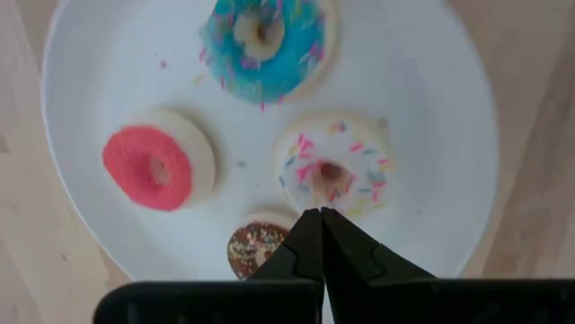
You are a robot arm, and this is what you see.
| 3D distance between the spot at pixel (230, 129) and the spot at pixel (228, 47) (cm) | 3.9 |
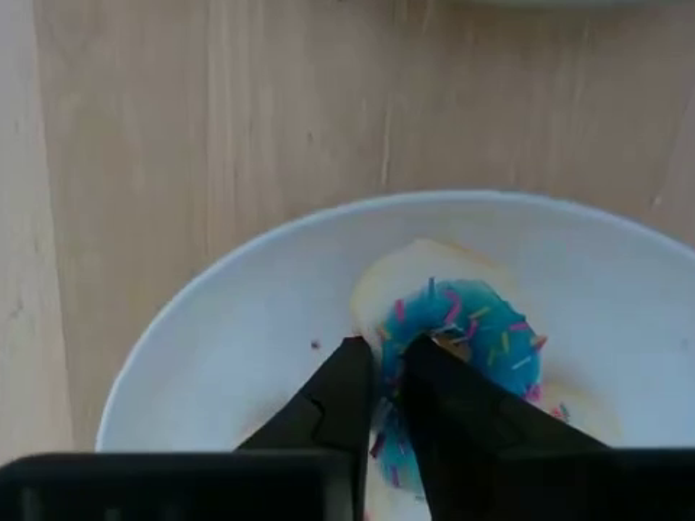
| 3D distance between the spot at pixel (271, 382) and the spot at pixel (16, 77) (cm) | 11.9 |
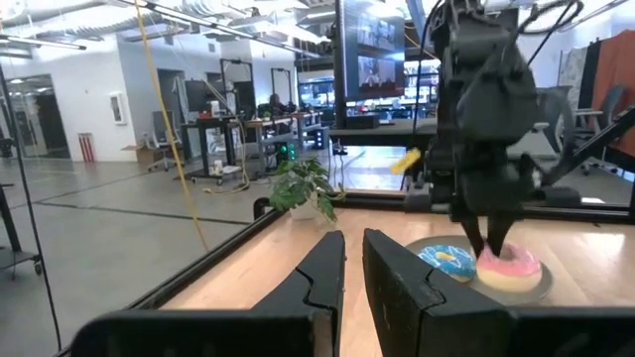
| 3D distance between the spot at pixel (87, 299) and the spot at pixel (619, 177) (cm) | 474.5 |
